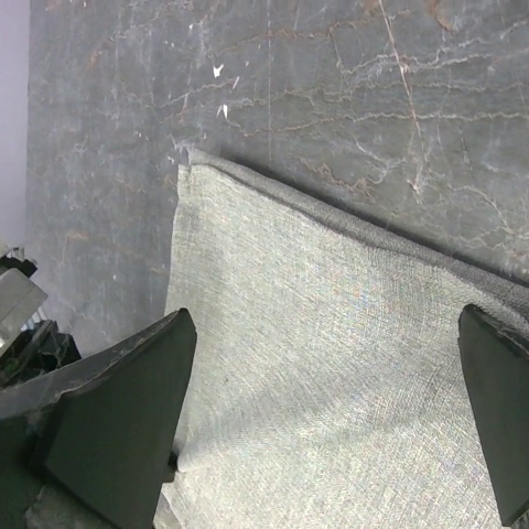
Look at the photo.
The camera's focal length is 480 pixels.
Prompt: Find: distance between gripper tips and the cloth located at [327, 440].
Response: Approximately 3.6 inches.

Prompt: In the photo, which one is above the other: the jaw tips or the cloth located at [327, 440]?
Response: The jaw tips.

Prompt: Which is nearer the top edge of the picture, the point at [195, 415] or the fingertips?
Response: The fingertips.

